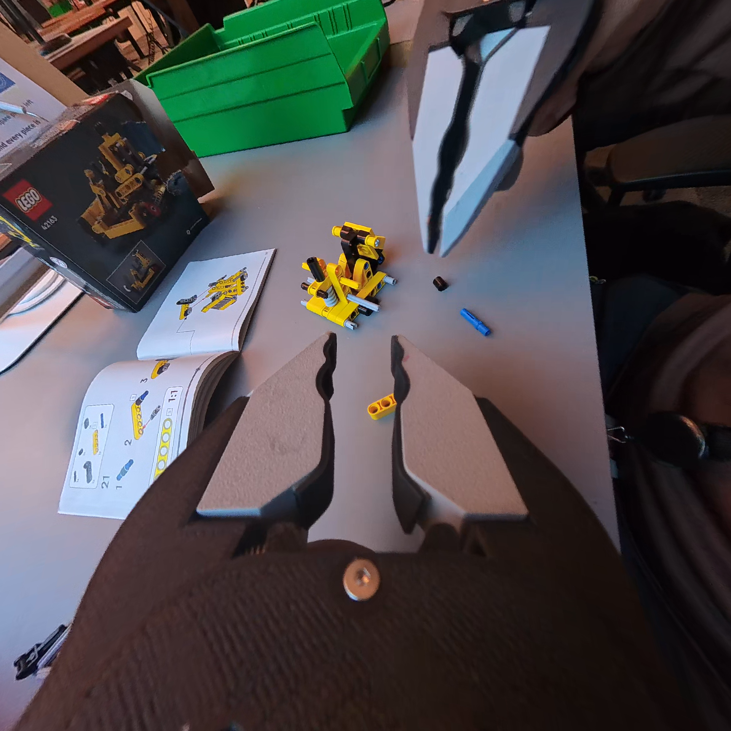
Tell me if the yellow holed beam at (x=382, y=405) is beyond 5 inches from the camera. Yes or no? Yes
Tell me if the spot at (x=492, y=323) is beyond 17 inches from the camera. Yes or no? No
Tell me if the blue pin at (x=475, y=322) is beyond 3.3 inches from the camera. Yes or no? Yes
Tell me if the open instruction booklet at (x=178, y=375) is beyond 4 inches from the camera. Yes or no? Yes
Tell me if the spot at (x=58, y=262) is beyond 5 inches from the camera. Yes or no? Yes
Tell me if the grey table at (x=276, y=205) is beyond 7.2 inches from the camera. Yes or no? Yes
